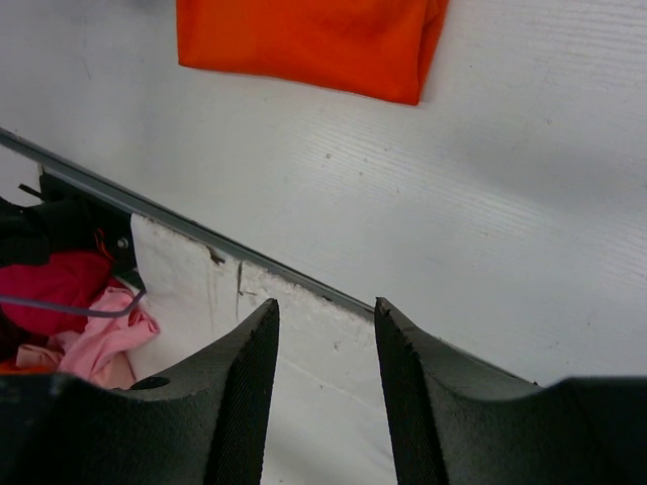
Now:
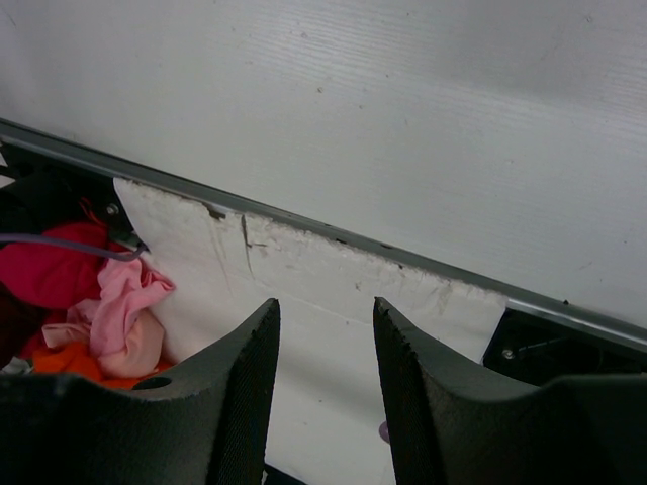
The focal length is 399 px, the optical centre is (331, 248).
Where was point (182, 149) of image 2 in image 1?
[200, 195]
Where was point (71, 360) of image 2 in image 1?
hidden
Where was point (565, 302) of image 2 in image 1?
[534, 383]
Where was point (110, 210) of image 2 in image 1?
[120, 243]
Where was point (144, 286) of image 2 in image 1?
[130, 325]
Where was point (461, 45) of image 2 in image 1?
[448, 132]
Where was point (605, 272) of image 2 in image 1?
[571, 353]
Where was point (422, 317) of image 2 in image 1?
hidden
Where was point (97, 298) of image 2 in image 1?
[81, 331]
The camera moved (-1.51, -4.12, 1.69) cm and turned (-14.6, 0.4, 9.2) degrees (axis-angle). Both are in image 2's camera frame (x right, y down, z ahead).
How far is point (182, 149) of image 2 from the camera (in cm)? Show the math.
Match in image 1: (200, 195)
Lens distortion: small
With the camera's turn undone = (200, 195) rotated by (14.6, -0.4, -9.2) degrees = (173, 110)
Disparity in y = 110 - 149 = -39 px
Pixels from centre = 110 - 248 = -138 px
Depth = (focal length · move down - pixels from centre · move ahead) / disparity = (399 · (-4.12) - (-138) · 1.69) / (-39) = (-1643.88 - (-233.22)) / (-39) = -1410.66 / (-39) = 36.2 cm
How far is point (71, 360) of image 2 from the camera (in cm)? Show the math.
Match in image 1: hidden, so can't triangulate
Depth by eye ≈ 54.1 cm
